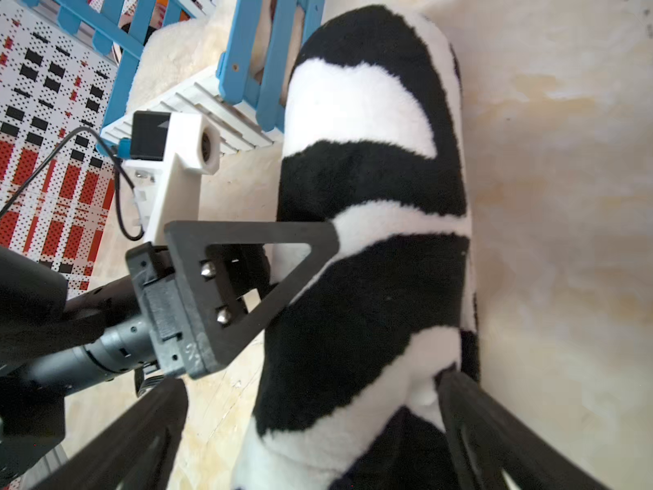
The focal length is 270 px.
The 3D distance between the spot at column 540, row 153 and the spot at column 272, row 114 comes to 21 cm.
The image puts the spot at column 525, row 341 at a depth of 16 cm.
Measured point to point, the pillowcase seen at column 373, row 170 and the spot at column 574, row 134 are 13 cm apart.
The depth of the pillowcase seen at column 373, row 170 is 14 cm.
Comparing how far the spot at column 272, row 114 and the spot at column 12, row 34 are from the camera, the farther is the spot at column 12, row 34.
